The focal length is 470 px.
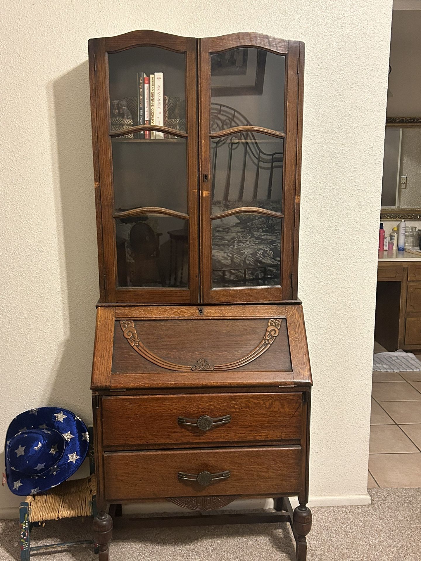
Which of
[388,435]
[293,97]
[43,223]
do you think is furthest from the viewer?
[388,435]

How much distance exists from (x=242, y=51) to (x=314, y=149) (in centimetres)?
47

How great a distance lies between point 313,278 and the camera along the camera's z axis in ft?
6.20

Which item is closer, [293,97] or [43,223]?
[293,97]

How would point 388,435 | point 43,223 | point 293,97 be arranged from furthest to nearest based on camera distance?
point 388,435, point 43,223, point 293,97

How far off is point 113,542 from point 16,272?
1098 millimetres

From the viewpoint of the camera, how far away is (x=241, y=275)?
1.65 meters

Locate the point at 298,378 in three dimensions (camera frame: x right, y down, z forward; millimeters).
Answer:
(290, 323, 1555)

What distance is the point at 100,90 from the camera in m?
1.50

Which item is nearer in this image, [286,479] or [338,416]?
[286,479]

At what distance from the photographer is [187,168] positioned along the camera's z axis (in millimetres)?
1562

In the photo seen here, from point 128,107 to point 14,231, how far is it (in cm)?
67

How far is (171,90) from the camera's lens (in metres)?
1.53

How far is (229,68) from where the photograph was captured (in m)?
1.52

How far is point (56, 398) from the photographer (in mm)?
1918

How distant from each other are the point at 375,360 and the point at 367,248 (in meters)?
2.15

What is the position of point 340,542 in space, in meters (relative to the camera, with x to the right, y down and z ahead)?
(0.49, 0.99, 1.79)

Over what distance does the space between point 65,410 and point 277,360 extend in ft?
2.82

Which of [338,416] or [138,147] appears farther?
[338,416]

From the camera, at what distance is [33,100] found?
1.73m

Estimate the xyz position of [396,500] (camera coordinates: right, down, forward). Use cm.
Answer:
(80, 94, 202)

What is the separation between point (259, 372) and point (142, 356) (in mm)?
394

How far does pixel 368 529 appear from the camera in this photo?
1.85m
